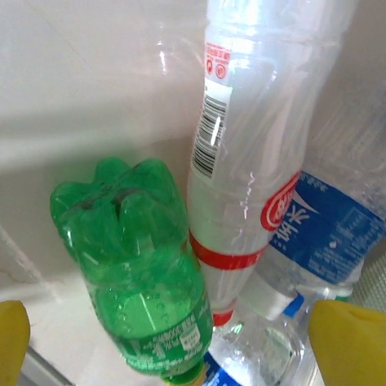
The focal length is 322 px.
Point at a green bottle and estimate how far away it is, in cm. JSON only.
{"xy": [136, 270], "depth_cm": 12.6}
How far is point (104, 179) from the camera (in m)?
0.147
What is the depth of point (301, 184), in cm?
18.1
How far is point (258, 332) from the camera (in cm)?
23.6
